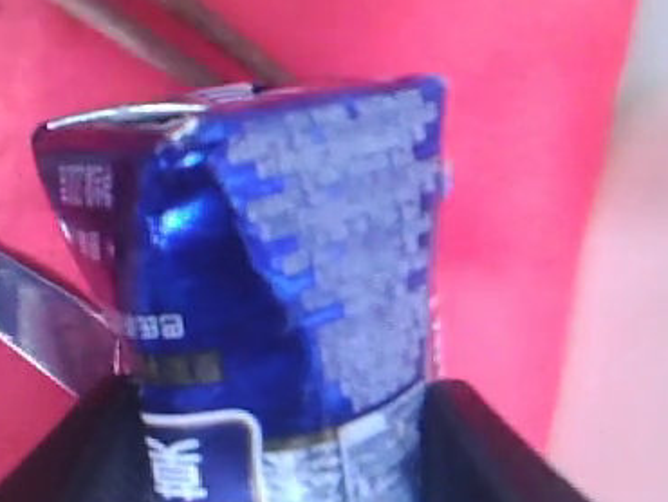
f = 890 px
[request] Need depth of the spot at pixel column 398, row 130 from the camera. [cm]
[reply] Around 9.4 centimeters.
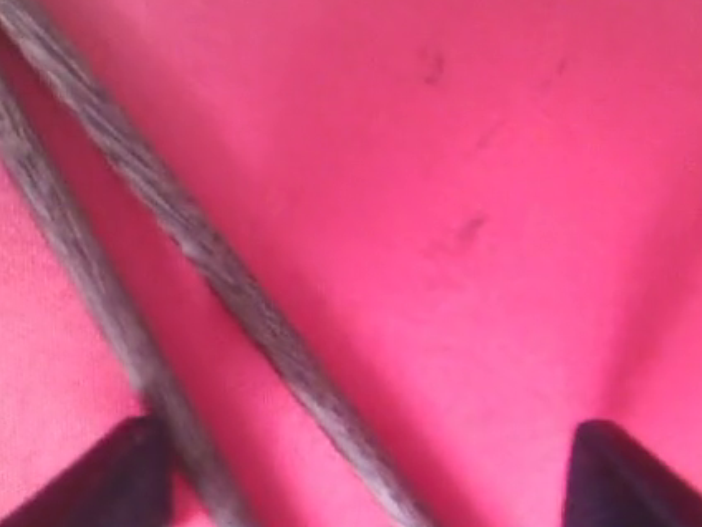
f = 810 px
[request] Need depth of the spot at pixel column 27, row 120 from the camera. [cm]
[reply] Around 12.1 centimeters.
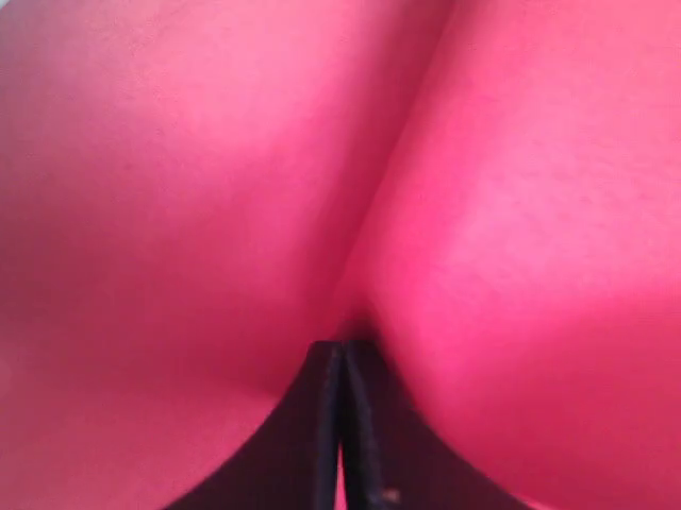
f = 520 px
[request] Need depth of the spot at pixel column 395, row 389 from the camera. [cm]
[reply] Around 9.3 centimeters.
